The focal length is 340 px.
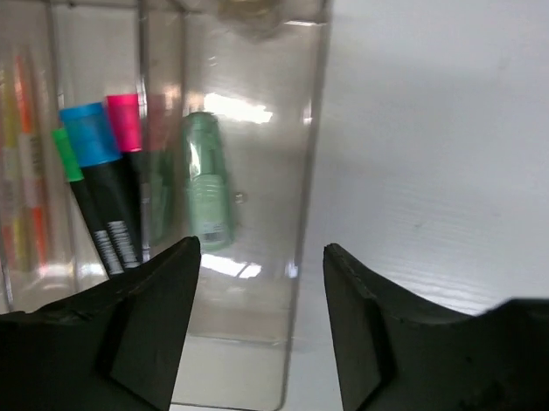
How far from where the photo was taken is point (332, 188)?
0.223 meters

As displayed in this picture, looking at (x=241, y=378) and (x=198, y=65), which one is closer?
(x=198, y=65)

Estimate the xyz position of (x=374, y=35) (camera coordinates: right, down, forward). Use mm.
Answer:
(57, -98, 196)

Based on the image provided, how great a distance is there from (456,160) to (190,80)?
172 mm

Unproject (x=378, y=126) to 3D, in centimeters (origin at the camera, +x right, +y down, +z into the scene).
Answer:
(6.3, -4.8, 21.1)

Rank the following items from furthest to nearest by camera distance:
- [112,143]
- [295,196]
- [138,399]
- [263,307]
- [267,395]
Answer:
[267,395] → [263,307] → [295,196] → [112,143] → [138,399]

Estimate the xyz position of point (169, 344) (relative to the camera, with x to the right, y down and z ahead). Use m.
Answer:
(-0.034, 0.044, 0.108)

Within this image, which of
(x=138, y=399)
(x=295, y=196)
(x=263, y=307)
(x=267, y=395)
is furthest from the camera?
(x=267, y=395)

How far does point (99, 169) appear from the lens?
0.636ft

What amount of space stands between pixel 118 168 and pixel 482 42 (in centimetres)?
22.1

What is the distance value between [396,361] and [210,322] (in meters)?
0.212

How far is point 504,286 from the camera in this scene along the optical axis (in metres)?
0.237

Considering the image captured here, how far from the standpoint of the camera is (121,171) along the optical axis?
0.649 feet

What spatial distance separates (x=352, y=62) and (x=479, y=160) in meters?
0.100

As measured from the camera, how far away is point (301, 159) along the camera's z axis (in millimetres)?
218

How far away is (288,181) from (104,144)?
0.363 feet

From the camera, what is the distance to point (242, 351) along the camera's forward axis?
0.856 ft

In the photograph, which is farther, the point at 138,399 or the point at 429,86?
the point at 429,86

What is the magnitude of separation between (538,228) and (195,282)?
0.223m

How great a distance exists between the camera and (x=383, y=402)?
75 mm

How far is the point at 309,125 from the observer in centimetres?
21.2

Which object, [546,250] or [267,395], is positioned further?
[267,395]
